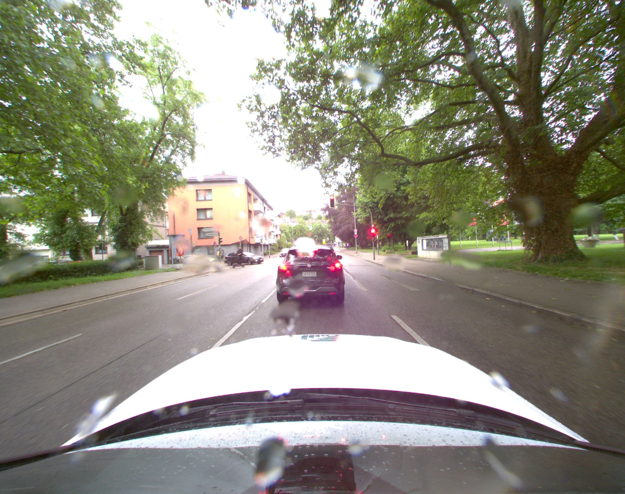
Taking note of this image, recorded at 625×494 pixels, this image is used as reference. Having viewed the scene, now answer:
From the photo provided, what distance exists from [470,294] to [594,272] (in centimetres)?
406

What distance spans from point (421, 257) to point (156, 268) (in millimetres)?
22147

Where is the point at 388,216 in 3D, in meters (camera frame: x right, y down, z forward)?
(10.02, -3.97, 32.69)

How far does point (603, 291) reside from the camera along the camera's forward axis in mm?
5842

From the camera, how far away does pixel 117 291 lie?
9486mm

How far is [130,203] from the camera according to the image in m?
16.9

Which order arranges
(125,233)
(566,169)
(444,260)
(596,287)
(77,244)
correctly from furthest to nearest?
(77,244)
(125,233)
(444,260)
(566,169)
(596,287)

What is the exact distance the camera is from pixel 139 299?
8237 millimetres

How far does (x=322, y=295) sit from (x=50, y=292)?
446 inches

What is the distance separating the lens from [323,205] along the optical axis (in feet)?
222

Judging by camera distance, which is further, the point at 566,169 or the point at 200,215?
the point at 200,215

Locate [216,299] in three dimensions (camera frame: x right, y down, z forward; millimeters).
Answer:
(-3098, 1645, 7192)

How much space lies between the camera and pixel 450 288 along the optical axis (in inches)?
323

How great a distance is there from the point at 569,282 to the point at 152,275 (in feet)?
63.8

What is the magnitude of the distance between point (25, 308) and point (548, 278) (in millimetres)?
16416

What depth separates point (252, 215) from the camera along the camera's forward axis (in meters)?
39.2

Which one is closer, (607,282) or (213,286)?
(607,282)

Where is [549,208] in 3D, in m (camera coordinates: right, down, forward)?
(9.70, -1.52, 9.74)

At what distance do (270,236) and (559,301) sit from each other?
51.4m

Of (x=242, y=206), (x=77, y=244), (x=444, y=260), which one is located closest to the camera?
(x=444, y=260)

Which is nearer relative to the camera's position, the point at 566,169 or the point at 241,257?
the point at 566,169

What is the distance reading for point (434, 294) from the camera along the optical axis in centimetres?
726

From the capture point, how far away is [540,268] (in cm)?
897
